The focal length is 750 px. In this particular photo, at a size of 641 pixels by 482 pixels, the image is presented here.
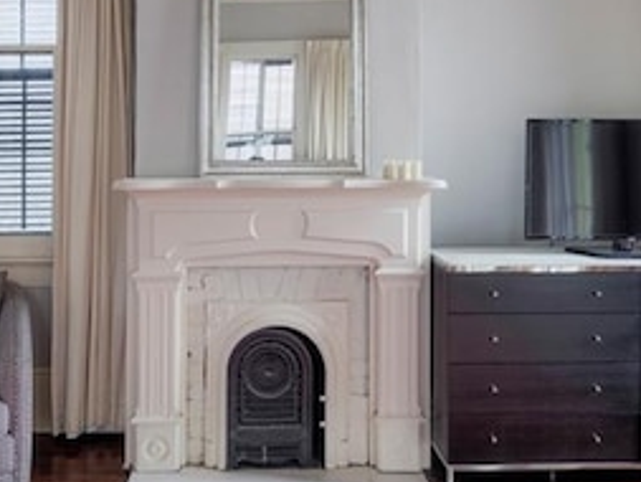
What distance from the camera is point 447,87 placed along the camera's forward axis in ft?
12.3

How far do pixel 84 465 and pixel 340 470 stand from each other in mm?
1122

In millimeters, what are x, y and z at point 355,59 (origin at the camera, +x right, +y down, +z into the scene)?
(143, -800, 3275)

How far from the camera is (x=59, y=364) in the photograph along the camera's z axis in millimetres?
3534

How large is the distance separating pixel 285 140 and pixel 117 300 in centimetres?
112

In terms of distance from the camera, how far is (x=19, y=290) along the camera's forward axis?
10.5ft

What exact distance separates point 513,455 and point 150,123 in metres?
2.04

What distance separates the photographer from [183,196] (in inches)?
124

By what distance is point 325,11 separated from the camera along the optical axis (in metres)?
3.25

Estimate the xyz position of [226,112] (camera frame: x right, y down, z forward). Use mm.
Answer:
(-424, -569, 3251)

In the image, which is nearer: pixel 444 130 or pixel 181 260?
pixel 181 260

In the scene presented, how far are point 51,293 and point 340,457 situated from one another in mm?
1590

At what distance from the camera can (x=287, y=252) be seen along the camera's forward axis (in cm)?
323

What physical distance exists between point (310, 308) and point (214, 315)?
1.39 feet

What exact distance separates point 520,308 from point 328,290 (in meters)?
0.79

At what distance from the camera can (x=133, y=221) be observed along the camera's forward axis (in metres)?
3.19

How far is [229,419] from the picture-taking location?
10.9 ft

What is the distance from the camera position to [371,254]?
10.7 feet

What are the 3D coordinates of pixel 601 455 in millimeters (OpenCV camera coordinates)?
(1112, 851, 3240)
